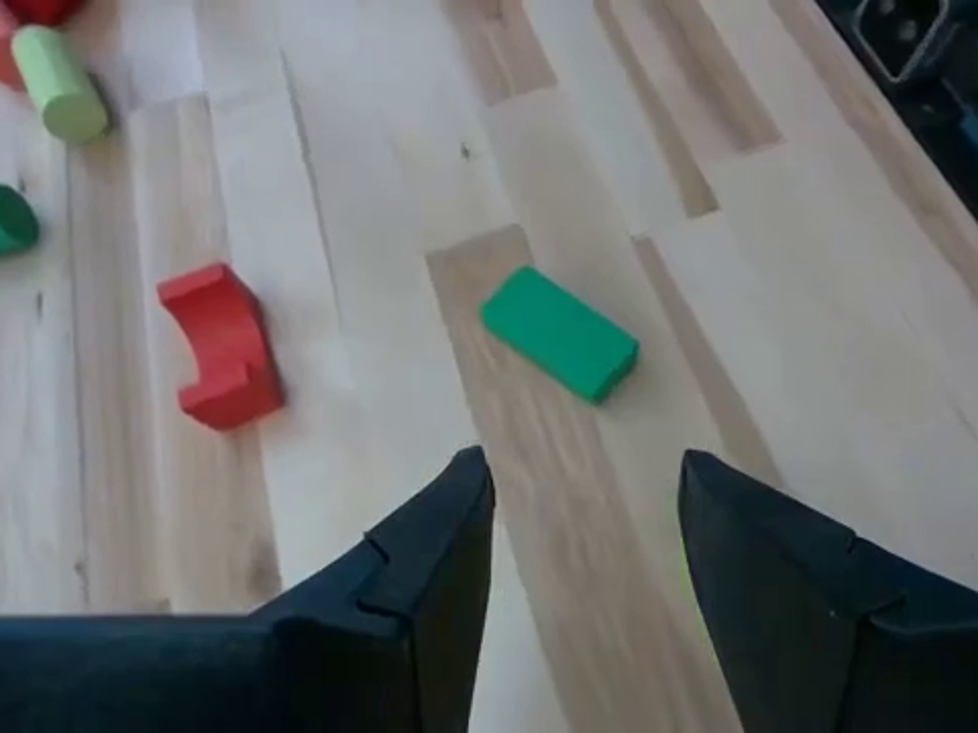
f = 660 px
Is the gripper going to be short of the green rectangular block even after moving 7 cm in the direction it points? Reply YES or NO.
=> YES
